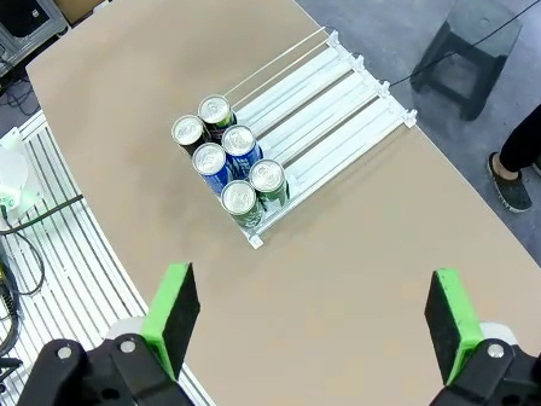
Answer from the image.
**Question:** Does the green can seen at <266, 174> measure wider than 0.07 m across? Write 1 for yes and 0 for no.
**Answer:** 0

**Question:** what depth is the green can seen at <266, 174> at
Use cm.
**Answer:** 63.7

